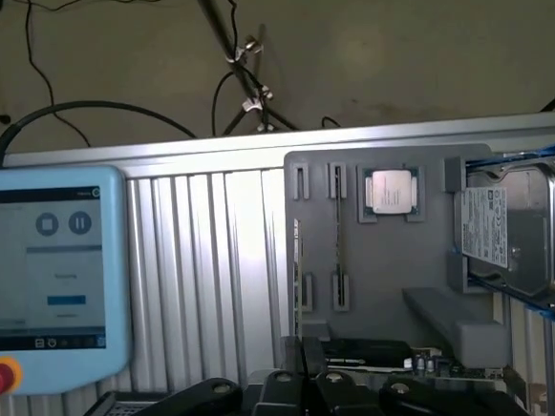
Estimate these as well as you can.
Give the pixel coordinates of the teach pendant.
[42, 280]

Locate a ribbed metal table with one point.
[215, 252]

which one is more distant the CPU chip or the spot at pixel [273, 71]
the spot at pixel [273, 71]

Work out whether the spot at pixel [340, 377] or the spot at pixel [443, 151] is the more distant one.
the spot at pixel [443, 151]

